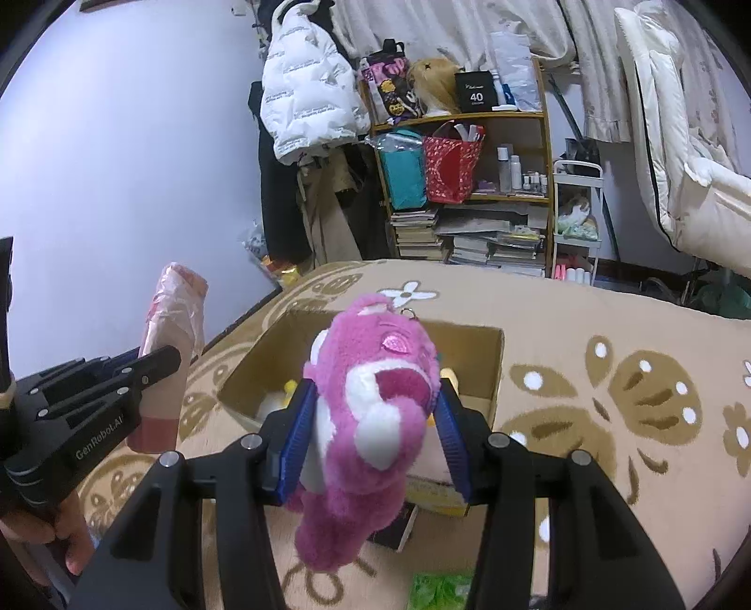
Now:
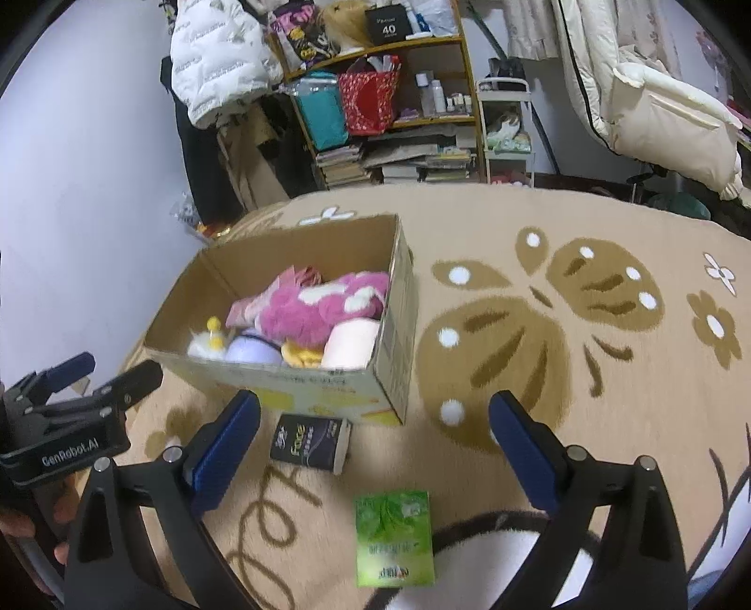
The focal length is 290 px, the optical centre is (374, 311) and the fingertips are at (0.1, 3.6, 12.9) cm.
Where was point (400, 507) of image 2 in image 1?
[454, 587]
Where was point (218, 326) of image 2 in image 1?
[295, 389]
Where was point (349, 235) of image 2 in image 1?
[451, 338]
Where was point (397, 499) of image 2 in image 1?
[453, 581]
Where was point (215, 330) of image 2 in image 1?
[292, 392]
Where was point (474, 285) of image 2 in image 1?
[545, 392]
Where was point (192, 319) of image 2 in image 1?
[266, 378]
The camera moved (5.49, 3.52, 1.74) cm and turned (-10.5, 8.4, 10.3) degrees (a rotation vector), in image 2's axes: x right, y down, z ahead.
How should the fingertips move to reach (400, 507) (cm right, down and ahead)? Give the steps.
In image 1: (454, 587)
Lens distortion: too large to triangulate
Estimated depth ≈ 16.9 cm
Right of the camera ≈ 1.8 cm
Down from the camera ≈ 13.8 cm
From the fingertips = (right, down, depth) - fingertips = (1.8, 13.8, 16.9) - (0.1, 3.6, 12.9) = (1.7, 10.2, 4.0) cm
Between the fingers? no
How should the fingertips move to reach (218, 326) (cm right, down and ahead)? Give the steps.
In image 1: (295, 389)
Lens distortion: too large to triangulate
Estimated depth ≈ 29.5 cm
Right of the camera ≈ -17.8 cm
Down from the camera ≈ 1.7 cm
From the fingertips = (right, down, depth) - fingertips = (-17.8, 1.7, 29.5) - (0.1, 3.6, 12.9) = (-17.9, -1.9, 16.6) cm
Between the fingers? no
